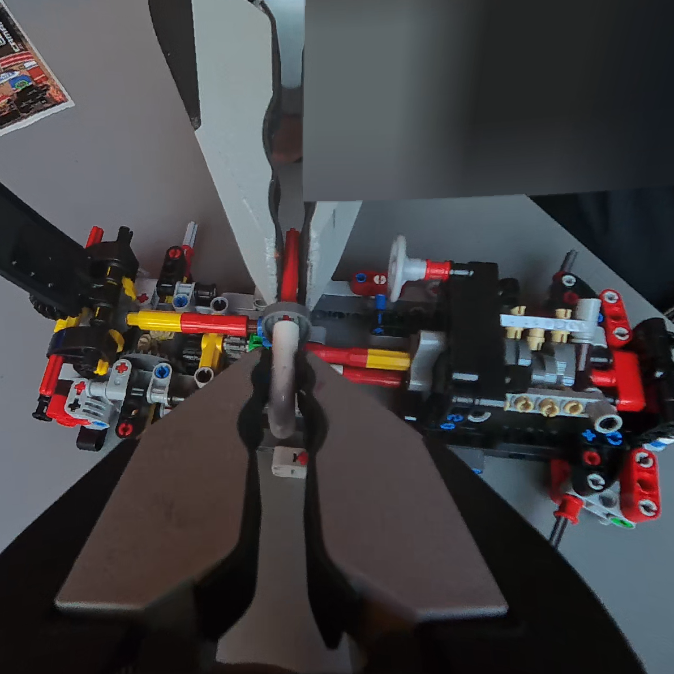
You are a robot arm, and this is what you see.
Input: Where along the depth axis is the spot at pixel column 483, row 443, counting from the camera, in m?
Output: The camera is 0.170 m from the spot at pixel column 483, row 443.
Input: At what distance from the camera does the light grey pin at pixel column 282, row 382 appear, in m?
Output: Close to 0.133 m.
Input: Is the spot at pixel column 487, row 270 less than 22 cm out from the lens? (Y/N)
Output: Y
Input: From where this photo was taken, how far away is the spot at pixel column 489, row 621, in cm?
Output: 6.1 cm, roughly.
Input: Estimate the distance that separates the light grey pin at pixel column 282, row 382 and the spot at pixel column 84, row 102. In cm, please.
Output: Estimated: 25.9 cm.
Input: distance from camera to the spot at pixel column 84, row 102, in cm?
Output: About 28.6 cm from the camera.
